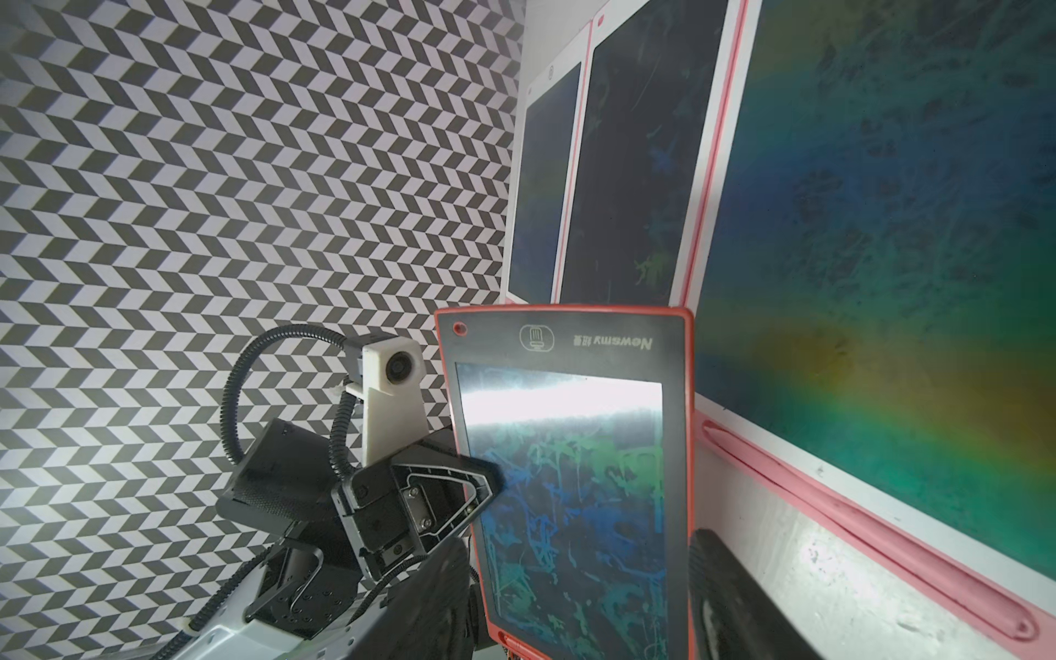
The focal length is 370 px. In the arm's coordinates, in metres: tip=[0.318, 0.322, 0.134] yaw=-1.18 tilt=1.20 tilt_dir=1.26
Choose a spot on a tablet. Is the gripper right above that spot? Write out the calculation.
Tablet: pixel (570, 383)
Where the gripper would land: (542, 548)
Offset right in the picture: about -0.063 m, ignoring height (the point only appears right of the landing spot because of the viewpoint)
Offset up in the picture: about 0.044 m
Picture right, in the arm's axes = (cos(yaw), sin(yaw)) = (cos(-1.18), sin(-1.18)) = (0.381, -0.925)
Picture up, in the arm's axes = (-sin(yaw), cos(yaw)) = (0.925, 0.381)
Move = offset right * picture right + offset up * picture up = -0.063 * (0.381, -0.925) + 0.044 * (0.925, 0.381) = (0.017, 0.075) m
Goal = tip + move = (0.318, 0.322) + (0.017, 0.075) = (0.335, 0.397) m
Length of the move = sqrt(0.017^2 + 0.075^2) = 0.077 m
Lined up (within 0.02 m)? 0.077 >= 0.02, so no
